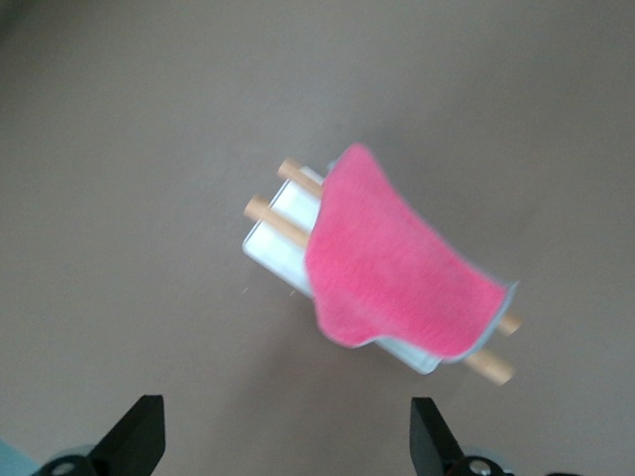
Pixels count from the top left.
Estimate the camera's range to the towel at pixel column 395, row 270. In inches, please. Depth: 12.1 in.
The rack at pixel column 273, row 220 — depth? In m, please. That's 0.302 m.
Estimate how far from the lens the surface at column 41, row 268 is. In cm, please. Roughly 41.9 cm.
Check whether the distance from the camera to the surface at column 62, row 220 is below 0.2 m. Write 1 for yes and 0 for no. 0
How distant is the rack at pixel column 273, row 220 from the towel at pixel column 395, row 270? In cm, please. It comes to 9.6 cm.
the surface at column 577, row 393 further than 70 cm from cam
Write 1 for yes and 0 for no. 0
